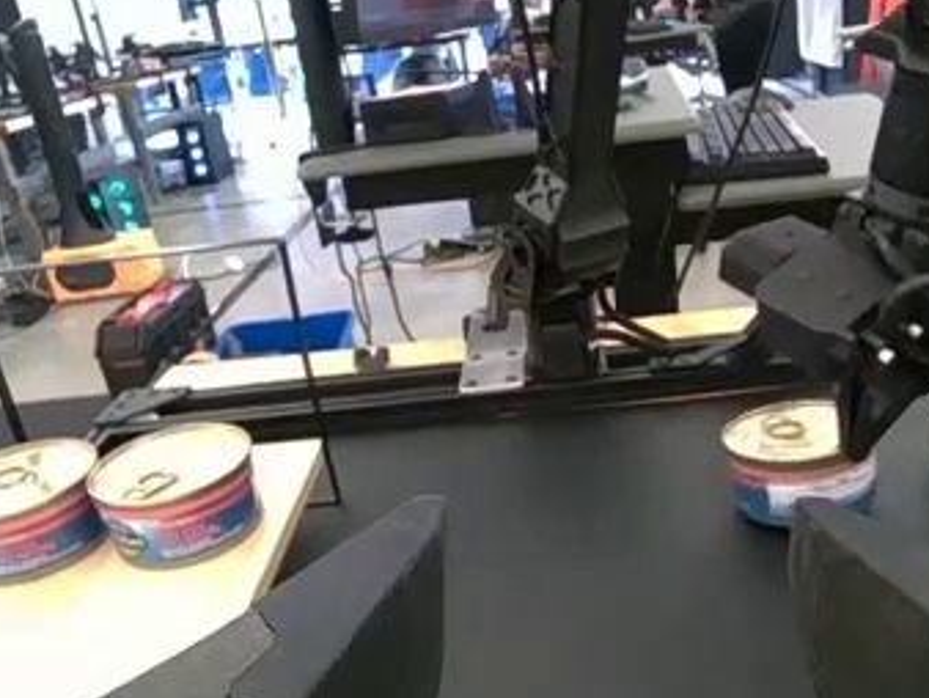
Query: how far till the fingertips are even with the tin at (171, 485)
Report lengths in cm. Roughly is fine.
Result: 32
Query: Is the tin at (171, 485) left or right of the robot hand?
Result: left
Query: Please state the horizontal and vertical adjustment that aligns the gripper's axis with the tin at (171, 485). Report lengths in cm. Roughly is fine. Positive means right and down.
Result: [-20, 15]
